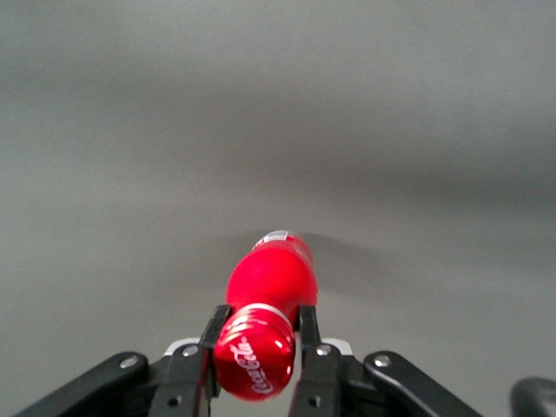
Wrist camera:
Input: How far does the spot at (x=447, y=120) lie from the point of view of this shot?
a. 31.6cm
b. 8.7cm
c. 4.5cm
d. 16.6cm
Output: a. 31.6cm
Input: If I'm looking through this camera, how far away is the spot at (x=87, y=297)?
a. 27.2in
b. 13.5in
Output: b. 13.5in
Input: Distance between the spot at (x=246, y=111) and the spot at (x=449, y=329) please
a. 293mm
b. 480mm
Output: a. 293mm
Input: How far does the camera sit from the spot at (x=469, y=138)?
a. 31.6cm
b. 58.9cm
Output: a. 31.6cm
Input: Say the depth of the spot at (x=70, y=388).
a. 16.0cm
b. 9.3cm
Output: b. 9.3cm
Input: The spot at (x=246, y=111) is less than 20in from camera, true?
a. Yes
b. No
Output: a. Yes
